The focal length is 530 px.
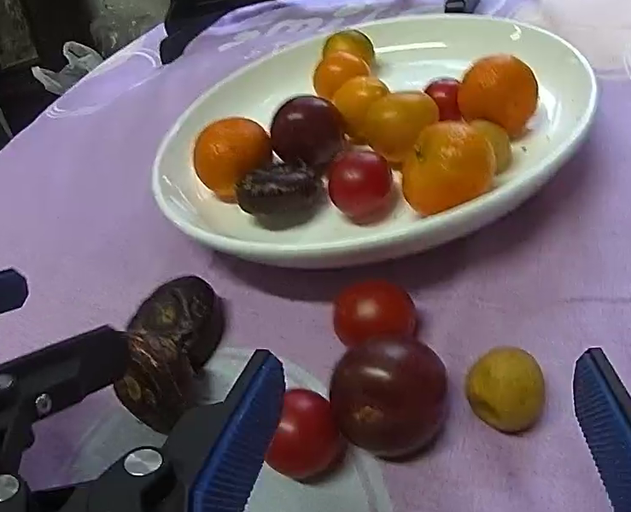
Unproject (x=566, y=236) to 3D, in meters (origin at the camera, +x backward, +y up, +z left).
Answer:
(-0.210, 0.008, -0.108)

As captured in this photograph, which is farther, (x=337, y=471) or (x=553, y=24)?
(x=553, y=24)

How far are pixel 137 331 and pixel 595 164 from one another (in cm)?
23.0

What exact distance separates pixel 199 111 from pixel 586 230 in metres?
0.256

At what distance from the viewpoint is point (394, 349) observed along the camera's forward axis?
0.159m

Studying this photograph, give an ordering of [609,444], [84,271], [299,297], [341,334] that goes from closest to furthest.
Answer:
[609,444] → [341,334] → [299,297] → [84,271]

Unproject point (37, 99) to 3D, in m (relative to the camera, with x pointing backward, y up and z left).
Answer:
(-1.562, 0.498, 0.972)

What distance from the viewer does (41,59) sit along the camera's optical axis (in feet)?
4.722

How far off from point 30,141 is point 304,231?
407mm

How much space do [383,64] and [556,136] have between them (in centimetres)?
15.8

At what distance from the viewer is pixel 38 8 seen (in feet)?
4.316

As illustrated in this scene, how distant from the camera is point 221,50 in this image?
50.2 centimetres

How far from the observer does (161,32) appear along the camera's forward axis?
0.631 metres

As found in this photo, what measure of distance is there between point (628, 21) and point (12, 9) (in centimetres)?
173.5

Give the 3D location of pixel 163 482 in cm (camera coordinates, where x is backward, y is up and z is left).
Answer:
(-8.0, -3.7, 2.7)

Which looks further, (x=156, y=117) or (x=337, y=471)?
(x=156, y=117)

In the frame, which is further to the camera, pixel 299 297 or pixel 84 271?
pixel 84 271

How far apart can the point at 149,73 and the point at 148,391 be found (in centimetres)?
45.4

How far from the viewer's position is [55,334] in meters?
0.275

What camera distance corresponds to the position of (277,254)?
0.672 ft

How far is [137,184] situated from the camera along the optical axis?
1.193ft

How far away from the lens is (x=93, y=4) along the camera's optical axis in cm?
148.7

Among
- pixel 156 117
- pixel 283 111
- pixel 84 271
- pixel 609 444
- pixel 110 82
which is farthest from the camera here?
pixel 110 82
